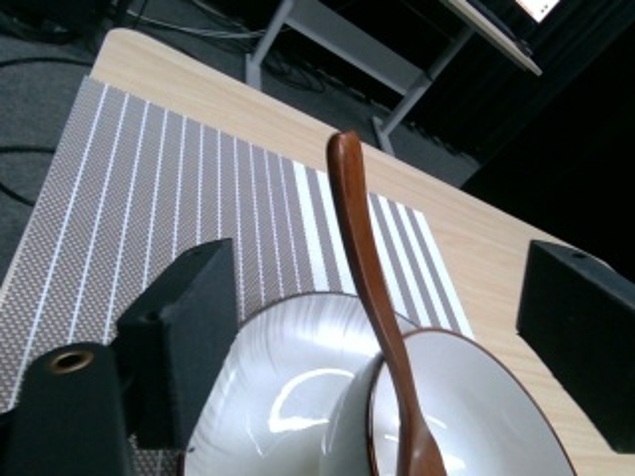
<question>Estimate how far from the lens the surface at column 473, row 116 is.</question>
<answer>257.0 cm</answer>
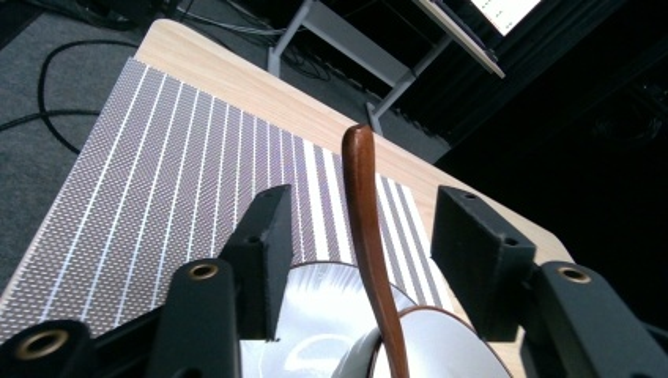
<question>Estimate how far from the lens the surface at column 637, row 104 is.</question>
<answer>135.6 cm</answer>
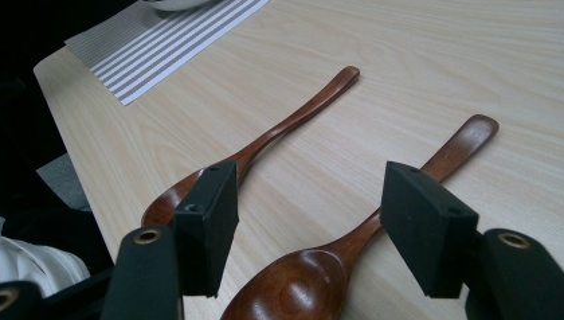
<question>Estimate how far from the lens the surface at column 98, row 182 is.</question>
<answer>24.1 cm</answer>
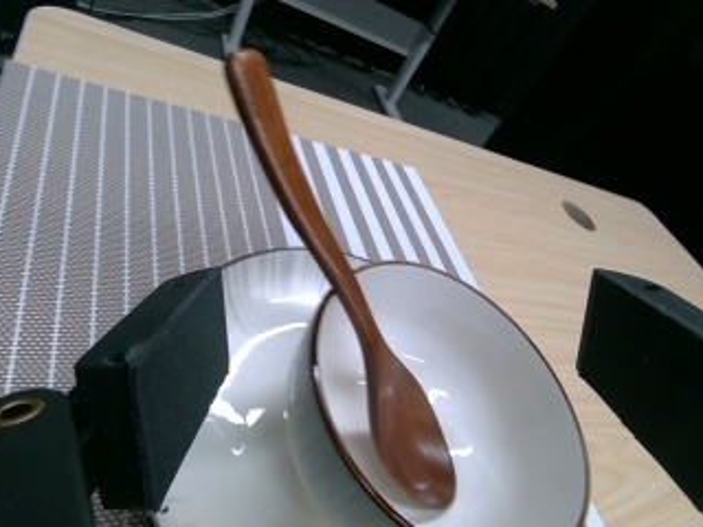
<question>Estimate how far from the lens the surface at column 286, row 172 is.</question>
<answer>15.2 cm</answer>
